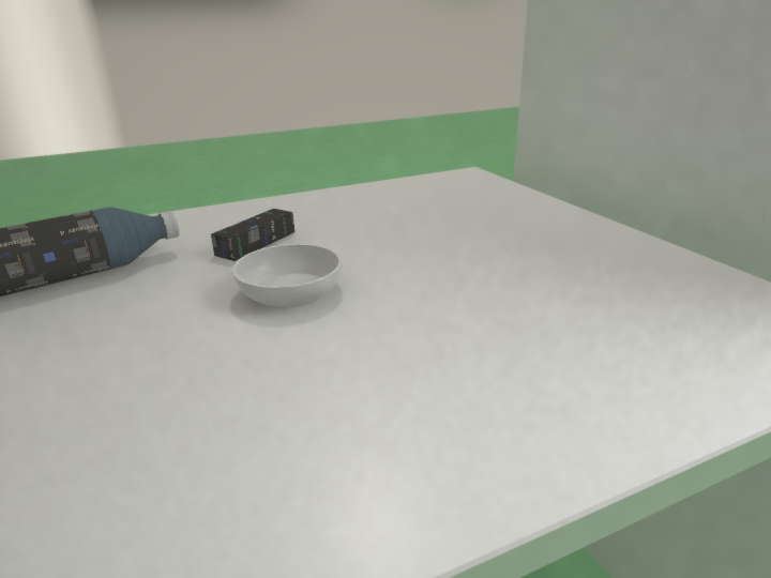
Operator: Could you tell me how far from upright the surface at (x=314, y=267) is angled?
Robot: 40°.
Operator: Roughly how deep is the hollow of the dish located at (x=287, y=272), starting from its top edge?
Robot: 2.6 centimeters.
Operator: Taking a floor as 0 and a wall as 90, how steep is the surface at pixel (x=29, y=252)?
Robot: 65°.
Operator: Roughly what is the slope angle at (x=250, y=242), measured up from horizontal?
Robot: 90°.
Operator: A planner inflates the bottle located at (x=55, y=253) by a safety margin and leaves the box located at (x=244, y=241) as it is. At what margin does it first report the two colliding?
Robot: 3.9 centimeters.
